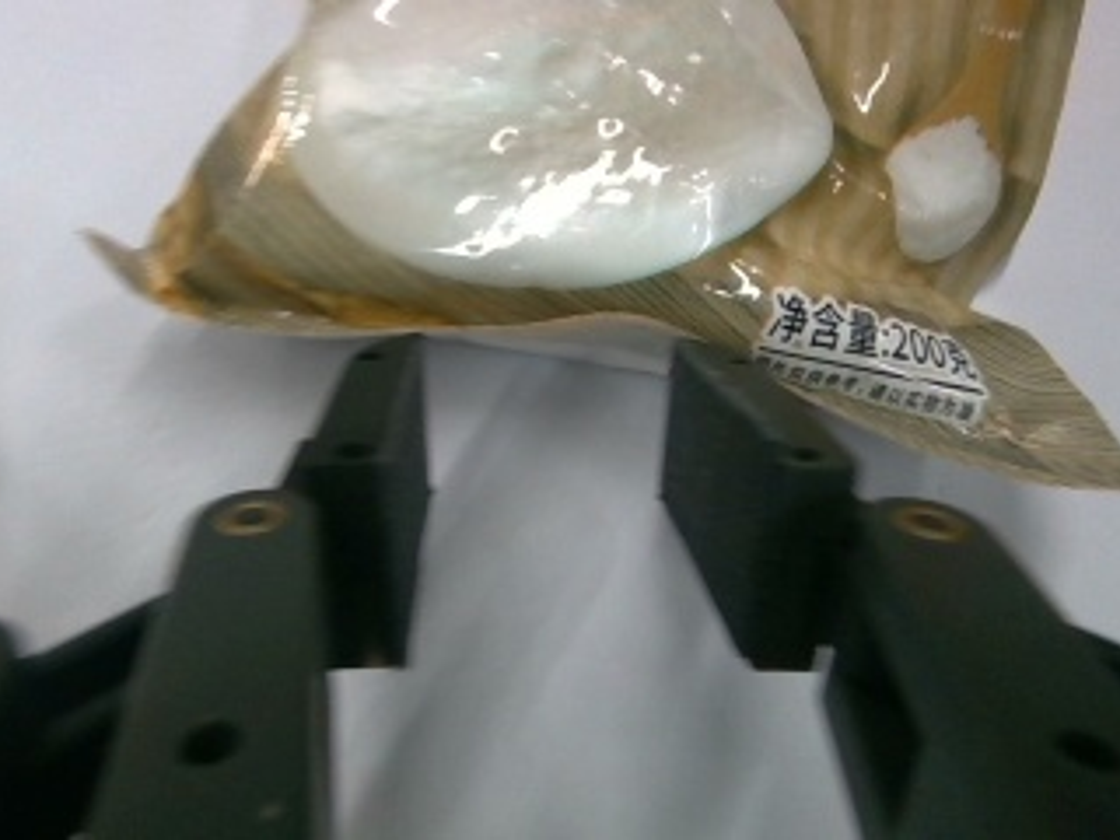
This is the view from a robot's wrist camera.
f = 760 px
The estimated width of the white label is 1.3cm.
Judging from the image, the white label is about 3.3cm long.
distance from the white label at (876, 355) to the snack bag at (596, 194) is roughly 4.5cm
